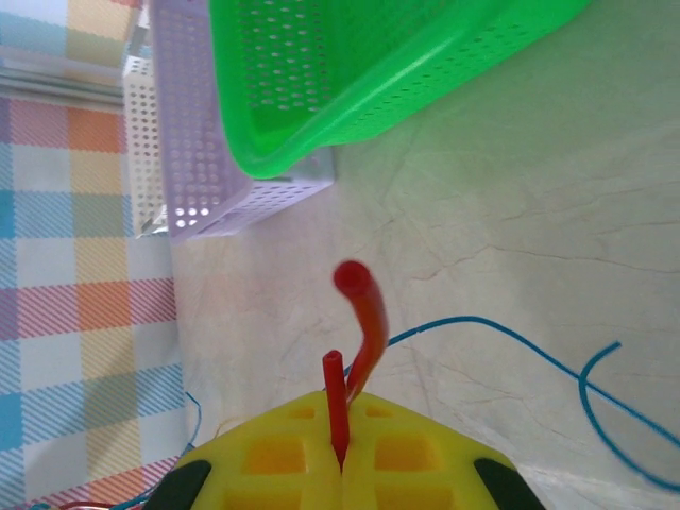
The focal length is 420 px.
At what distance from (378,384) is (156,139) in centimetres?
60.9

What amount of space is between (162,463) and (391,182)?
75.9 centimetres

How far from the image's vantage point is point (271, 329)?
0.473 metres

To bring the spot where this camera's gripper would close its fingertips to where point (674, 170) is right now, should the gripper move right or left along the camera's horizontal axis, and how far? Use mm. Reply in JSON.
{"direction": "right", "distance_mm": 136}

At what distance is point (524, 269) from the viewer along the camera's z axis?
223 millimetres

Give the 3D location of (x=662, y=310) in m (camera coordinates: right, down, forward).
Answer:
(0.137, 0.023, 0.173)

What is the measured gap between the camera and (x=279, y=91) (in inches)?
12.31

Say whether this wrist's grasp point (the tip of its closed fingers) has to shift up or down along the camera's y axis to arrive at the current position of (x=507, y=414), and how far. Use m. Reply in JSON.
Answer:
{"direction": "down", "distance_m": 0.054}

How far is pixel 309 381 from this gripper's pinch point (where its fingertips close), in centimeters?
32.9

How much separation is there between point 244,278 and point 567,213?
39.9 cm

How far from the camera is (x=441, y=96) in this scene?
254 mm

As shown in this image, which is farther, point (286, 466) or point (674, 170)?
point (674, 170)

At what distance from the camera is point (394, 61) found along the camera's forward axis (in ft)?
0.520

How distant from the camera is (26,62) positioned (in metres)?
0.732

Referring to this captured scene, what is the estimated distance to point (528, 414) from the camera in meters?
0.224

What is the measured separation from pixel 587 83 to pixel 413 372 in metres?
0.200

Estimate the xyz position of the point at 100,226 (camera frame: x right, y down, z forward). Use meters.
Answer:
(-0.454, -0.057, 0.803)

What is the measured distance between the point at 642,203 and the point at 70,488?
88.9cm

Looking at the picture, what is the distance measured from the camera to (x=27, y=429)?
68.5 centimetres

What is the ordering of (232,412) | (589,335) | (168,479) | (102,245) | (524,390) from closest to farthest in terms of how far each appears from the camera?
(168,479)
(589,335)
(524,390)
(232,412)
(102,245)

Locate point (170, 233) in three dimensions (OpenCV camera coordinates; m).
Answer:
(-0.199, -0.028, 0.504)

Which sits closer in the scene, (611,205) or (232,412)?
(611,205)

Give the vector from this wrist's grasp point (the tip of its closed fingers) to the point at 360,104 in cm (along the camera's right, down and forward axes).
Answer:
(1.0, -10.1, 8.9)

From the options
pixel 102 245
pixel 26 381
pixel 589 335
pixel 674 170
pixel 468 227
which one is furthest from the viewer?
pixel 102 245

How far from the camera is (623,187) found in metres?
0.183

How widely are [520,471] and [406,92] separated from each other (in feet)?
0.702

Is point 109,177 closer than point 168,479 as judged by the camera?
No
